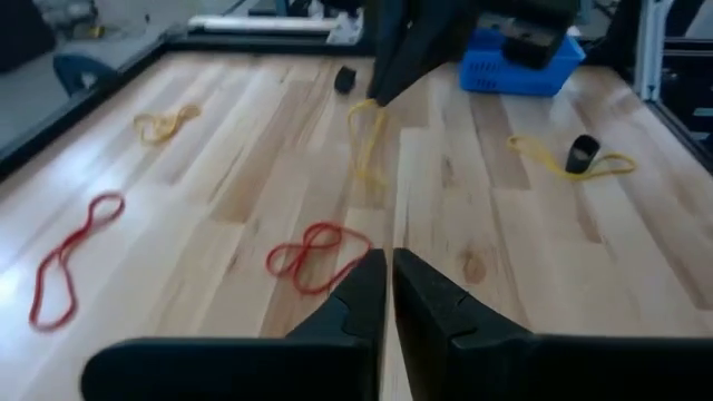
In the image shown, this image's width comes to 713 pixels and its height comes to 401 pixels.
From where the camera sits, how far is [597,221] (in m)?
0.32

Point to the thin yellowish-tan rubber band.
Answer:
[365,139]

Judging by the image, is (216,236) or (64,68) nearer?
(216,236)

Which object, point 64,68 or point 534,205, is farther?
point 64,68

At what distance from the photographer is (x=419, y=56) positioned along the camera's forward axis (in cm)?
22.2

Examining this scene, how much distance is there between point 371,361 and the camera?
0.04 meters

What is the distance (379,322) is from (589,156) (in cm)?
38.2

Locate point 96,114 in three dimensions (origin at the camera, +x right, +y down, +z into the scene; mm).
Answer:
(-346, -118, 471)

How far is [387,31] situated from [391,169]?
0.551 feet

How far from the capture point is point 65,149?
413 millimetres

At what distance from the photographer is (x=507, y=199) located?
0.34m

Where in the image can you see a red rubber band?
(316,253)

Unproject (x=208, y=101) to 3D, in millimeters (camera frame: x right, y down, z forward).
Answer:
(-204, -139, 490)

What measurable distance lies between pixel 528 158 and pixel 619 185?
0.288 feet

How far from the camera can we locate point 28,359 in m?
0.24

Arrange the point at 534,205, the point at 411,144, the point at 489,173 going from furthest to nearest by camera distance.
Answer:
1. the point at 411,144
2. the point at 489,173
3. the point at 534,205

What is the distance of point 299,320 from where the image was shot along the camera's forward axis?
25.6cm

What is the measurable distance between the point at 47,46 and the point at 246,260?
3.76 meters

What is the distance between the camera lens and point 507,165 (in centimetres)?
37.8
